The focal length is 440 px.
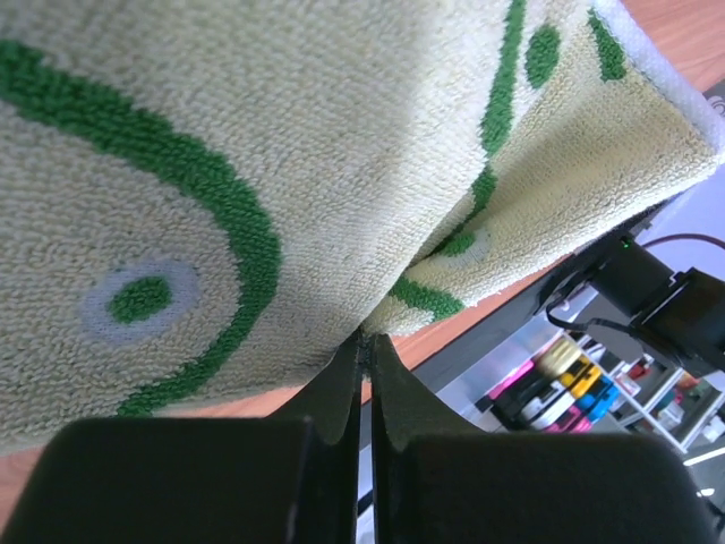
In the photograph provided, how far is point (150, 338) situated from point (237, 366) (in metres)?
0.029

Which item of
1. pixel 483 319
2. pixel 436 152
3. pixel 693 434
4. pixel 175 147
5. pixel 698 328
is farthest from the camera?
pixel 693 434

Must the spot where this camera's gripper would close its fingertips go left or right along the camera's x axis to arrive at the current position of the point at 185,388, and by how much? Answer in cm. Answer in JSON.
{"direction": "left", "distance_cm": 4.4}

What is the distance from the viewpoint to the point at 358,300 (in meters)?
0.127

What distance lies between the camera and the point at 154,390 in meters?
0.101

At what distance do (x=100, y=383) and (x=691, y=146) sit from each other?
15.2cm

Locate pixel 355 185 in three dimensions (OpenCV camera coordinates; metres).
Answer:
(-0.003, -0.019, 0.091)

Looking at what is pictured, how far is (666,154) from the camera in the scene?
4.58 inches

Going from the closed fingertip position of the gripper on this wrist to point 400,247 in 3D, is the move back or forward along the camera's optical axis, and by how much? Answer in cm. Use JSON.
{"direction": "back", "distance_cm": 3.1}

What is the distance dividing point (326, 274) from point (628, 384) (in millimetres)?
3996

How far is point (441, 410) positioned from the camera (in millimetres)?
82

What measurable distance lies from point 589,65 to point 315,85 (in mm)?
82

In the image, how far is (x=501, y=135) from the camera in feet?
0.361

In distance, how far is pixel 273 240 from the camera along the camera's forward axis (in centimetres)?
9.1

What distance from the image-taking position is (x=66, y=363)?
0.082m

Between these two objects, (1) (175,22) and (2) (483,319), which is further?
(2) (483,319)

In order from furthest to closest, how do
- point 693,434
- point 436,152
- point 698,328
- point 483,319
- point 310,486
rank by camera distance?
point 693,434 → point 698,328 → point 483,319 → point 436,152 → point 310,486

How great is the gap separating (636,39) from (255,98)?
0.333 ft

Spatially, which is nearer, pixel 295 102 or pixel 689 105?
pixel 295 102

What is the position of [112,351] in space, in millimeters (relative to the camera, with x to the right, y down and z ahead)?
(-51, 15, 88)

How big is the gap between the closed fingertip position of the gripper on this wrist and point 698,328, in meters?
0.377

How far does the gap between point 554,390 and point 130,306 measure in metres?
3.985

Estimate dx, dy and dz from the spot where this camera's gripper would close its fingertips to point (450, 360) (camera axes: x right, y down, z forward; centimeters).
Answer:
(7.0, 5.3, 23.0)

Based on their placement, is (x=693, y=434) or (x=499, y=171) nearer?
(x=499, y=171)

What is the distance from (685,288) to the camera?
408 mm

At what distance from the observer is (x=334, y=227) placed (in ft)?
0.323

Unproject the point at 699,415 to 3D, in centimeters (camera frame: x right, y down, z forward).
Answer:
(261.3, 111.1, 346.4)
